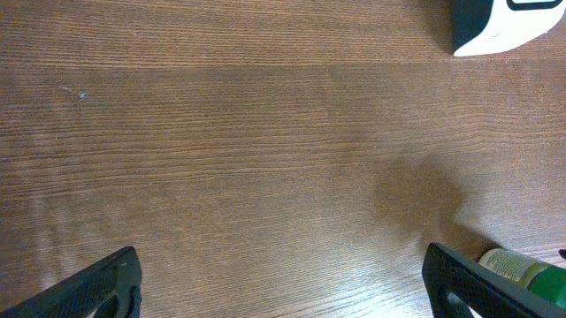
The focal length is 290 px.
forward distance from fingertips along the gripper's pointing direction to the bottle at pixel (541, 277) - 12.7 centimetres
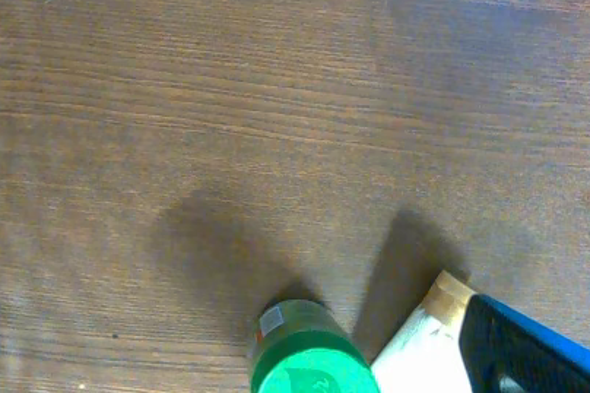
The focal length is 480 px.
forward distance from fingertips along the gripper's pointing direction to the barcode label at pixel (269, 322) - 14.6 centimetres
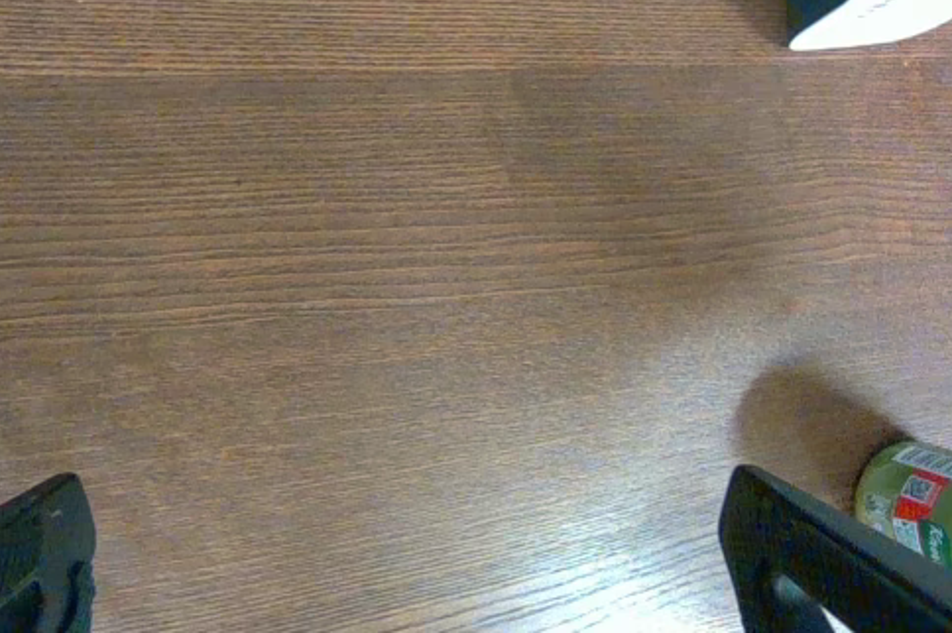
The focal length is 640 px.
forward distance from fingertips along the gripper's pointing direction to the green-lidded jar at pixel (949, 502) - 15.2 centimetres
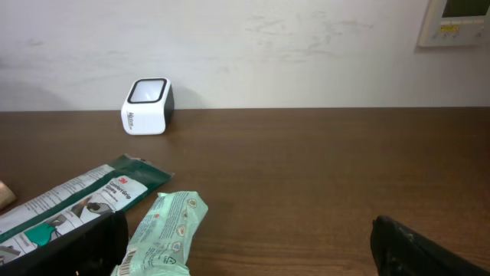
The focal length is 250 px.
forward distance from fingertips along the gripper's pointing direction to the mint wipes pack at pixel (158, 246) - 10.5 centimetres
